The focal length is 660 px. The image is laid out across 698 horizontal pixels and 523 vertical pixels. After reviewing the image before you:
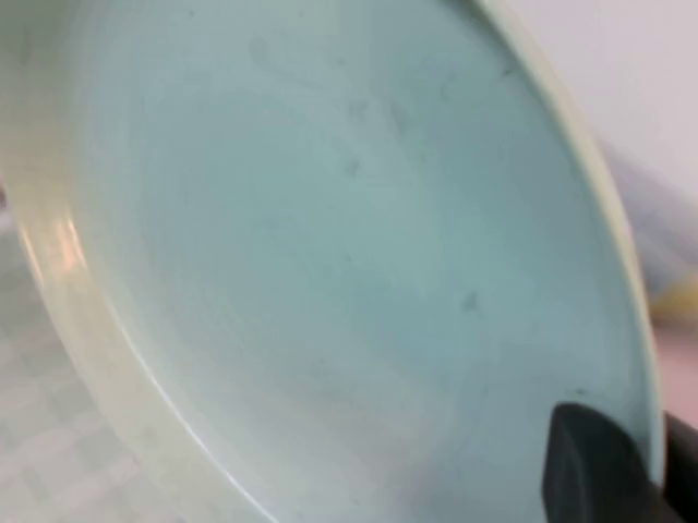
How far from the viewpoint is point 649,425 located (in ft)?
0.334

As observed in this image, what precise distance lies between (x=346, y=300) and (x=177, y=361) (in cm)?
9.0

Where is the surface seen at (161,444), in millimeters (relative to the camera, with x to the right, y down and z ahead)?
(-63, 62, 236)

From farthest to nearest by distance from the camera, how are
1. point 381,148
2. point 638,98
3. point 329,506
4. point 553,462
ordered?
point 638,98, point 329,506, point 381,148, point 553,462

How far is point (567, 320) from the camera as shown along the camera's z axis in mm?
126

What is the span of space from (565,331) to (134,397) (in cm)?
16.6

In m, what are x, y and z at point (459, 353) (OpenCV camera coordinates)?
(0.028, 0.020, 0.153)

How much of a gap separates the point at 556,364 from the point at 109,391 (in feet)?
0.548

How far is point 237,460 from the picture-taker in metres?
0.230

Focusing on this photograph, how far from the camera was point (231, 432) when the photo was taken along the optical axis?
0.229 metres

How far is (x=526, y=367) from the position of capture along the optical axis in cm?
13.9

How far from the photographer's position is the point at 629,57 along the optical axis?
0.414m

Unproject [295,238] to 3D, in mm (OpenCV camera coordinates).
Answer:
(-12, -8, 174)

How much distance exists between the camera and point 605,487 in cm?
8.5

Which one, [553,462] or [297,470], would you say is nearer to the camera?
[553,462]

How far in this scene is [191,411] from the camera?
0.237 m

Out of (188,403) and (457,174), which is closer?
(457,174)

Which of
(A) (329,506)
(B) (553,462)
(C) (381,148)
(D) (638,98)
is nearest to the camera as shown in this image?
(B) (553,462)

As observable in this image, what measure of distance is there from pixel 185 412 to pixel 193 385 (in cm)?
1.2

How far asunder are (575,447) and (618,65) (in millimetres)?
386

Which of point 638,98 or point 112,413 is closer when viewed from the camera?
point 112,413

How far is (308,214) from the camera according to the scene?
167 millimetres

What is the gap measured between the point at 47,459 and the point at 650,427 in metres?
0.474
